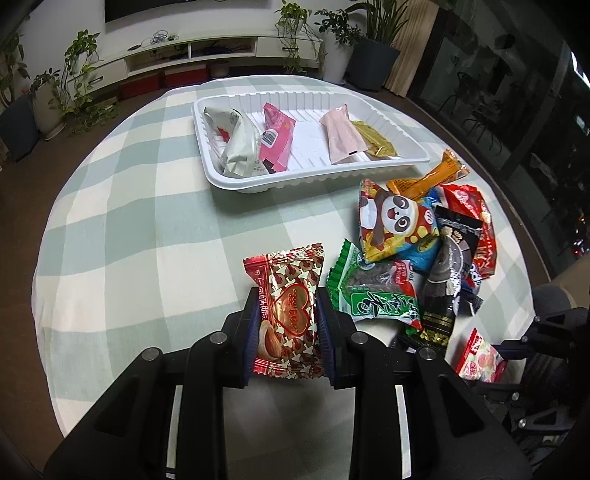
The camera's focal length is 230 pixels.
What depth would a depth sensor at the camera report for the green packet at pixel (375, 291) (cm)? Leave out the unit.
Answer:
15.3
What depth would a depth sensor at the camera report for the orange stick at pixel (427, 181) (cm)? Leave out the unit.
Answer:
21.3
What depth would a depth sensor at the camera report for the white tray at pixel (316, 177) (cm)? Leave out the unit.
Answer:
20.4
What depth would a depth sensor at the camera report for the red-and-gold heart-patterned snack packet at pixel (291, 314) (cm)? Leave out the unit.
Answer:
10.7
What depth would a depth sensor at the camera report for the panda packet at pixel (398, 225) (cm)? Leave out the unit.
Answer:
16.5
